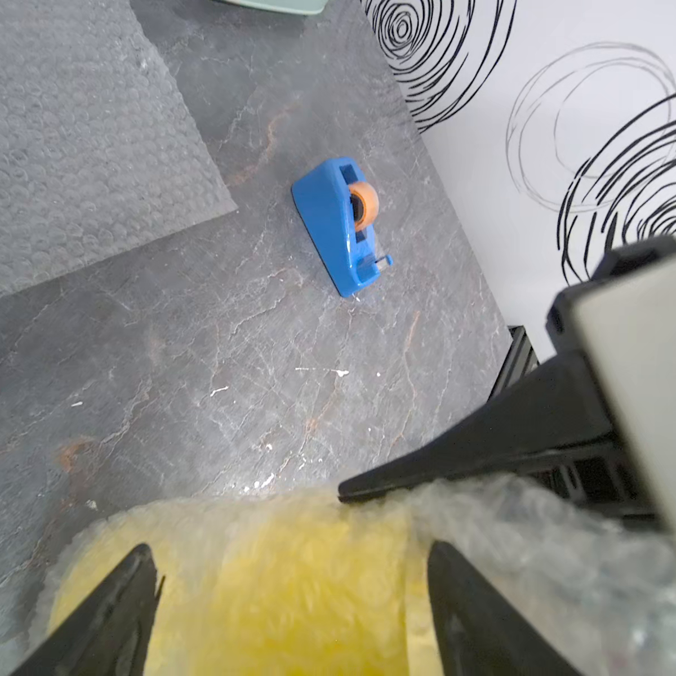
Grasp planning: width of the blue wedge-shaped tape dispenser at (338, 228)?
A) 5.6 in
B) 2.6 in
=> B) 2.6 in
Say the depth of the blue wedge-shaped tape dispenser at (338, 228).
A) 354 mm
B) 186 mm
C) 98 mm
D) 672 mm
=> A) 354 mm
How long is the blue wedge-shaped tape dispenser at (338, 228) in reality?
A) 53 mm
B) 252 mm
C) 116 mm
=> C) 116 mm
